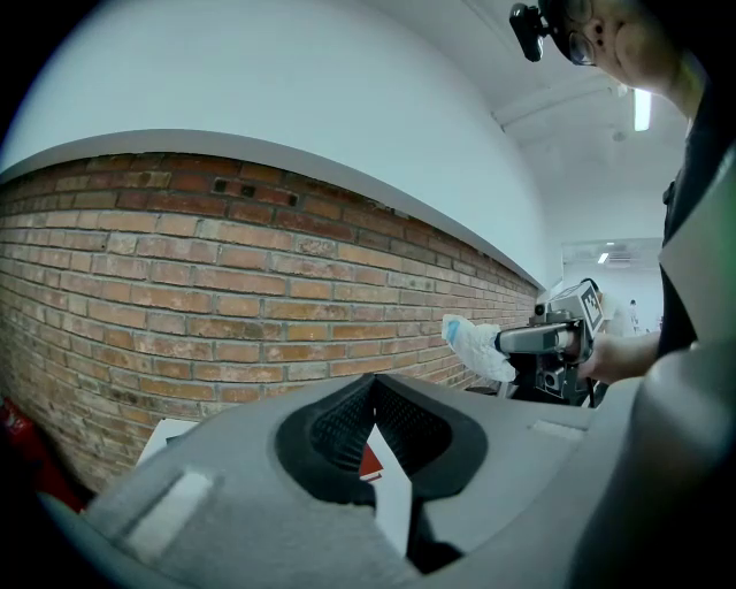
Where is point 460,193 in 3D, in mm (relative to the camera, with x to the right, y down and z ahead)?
(334, -360, 544)

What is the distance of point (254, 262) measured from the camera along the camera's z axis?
37.8cm

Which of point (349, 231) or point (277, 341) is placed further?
point (349, 231)

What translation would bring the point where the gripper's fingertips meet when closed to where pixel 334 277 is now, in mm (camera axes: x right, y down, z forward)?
(-108, -93, 374)

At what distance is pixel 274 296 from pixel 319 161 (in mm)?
337

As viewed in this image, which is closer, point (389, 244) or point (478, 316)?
point (389, 244)

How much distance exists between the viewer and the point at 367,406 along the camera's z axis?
0.089 m

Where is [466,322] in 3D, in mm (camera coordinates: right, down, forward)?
(132, 42, 217)

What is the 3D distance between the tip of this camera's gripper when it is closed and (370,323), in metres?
0.443

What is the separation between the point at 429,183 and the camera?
1.517 feet

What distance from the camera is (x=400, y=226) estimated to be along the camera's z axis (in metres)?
0.597

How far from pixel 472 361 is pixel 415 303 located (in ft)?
1.480

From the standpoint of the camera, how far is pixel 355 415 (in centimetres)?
7.6

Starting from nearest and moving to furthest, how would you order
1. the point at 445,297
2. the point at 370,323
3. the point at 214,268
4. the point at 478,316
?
1. the point at 214,268
2. the point at 370,323
3. the point at 445,297
4. the point at 478,316

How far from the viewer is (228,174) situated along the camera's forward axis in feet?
1.052

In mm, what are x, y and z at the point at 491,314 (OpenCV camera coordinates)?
(809, 151, 1008)

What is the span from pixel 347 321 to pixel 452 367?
0.649 metres

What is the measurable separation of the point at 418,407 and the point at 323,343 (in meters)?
0.449

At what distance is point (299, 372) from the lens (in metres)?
0.439

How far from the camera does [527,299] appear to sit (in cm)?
154.8

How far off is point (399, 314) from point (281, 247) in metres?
0.433

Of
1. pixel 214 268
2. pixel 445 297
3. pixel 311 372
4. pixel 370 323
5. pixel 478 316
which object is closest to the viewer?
pixel 214 268

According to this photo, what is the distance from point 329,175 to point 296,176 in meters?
0.113

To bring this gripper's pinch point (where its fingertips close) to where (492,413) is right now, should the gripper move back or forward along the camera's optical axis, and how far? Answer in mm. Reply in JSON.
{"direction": "back", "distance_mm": 62}

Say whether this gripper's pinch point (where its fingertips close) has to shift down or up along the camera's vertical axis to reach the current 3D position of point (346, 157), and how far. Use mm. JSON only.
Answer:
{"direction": "up", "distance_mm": 360}

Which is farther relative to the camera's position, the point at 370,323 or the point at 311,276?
the point at 370,323

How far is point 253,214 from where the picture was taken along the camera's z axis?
14.47 inches
